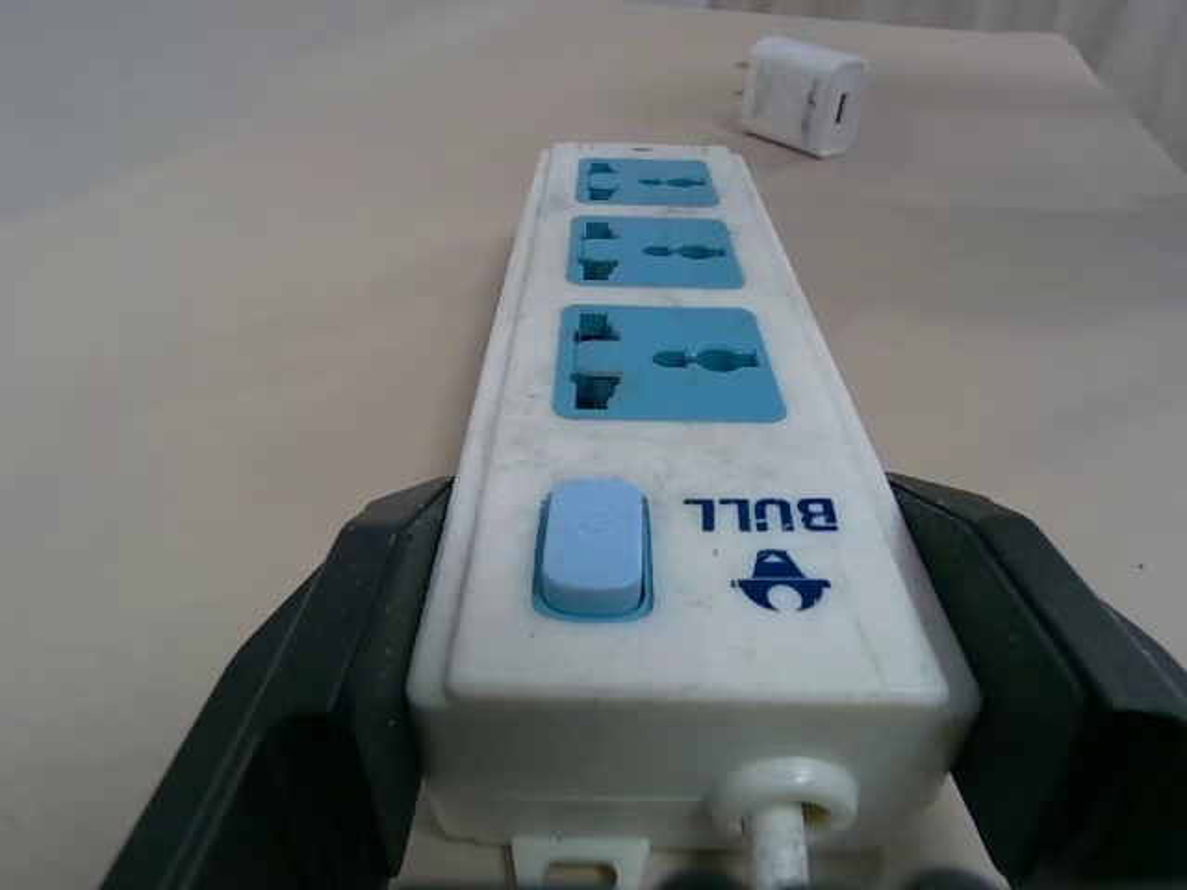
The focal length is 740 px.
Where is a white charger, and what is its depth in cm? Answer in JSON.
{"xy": [804, 97], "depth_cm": 27.4}
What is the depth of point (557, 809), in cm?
8.1
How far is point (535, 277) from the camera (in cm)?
13.8
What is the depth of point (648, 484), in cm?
9.0
